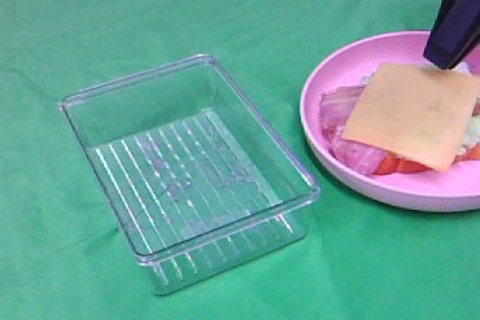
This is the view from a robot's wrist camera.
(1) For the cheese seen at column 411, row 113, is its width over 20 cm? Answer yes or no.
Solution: No.
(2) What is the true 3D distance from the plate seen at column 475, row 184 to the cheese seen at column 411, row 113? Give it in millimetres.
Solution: 75 mm.
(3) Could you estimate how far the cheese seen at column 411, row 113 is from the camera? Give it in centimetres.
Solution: 50.9 cm.
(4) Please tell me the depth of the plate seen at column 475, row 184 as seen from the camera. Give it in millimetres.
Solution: 495 mm.
